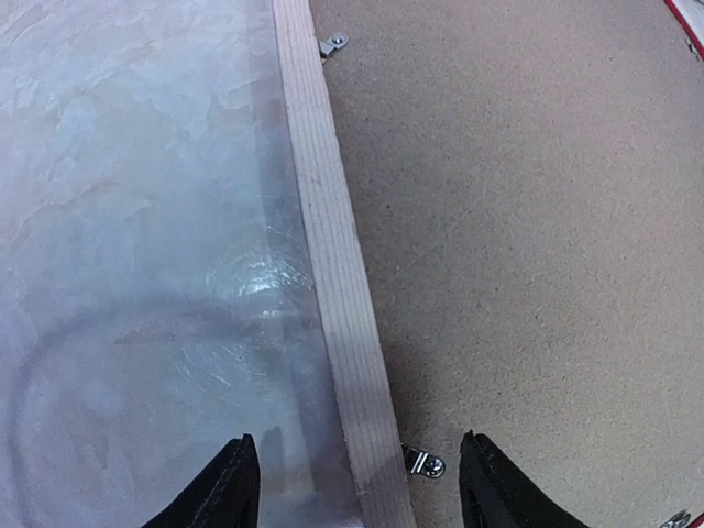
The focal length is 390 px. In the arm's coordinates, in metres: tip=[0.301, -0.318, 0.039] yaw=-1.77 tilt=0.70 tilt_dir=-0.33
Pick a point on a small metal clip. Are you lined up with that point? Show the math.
Small metal clip: pixel (421, 462)
Spot straight below the gripper: (353, 447)
Offset right in the image ≈ 0.025 m
Offset up in the image ≈ -0.011 m
Image right, in the arm's axes = (cos(yaw), sin(yaw)) = (cos(-1.77), sin(-1.77)) = (-0.198, -0.980)
Image up, in the arm's axes = (-sin(yaw), cos(yaw)) = (0.980, -0.198)
Move = offset right × image right + offset up × image up = 0.025 × (-0.198, -0.980) + (-0.011) × (0.980, -0.198) = (-0.016, -0.022) m
New position = tip + move = (0.301, -0.318) + (-0.016, -0.022) = (0.285, -0.340) m
Length of the move = √((-0.016)² + (-0.022)²) = 0.027 m
Lined up (within 0.02 m)? 0.027 ≥ 0.02, so no
